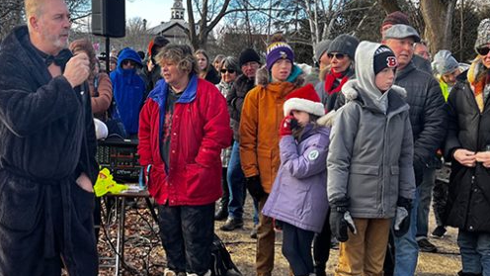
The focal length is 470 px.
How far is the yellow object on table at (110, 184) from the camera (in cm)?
389.5
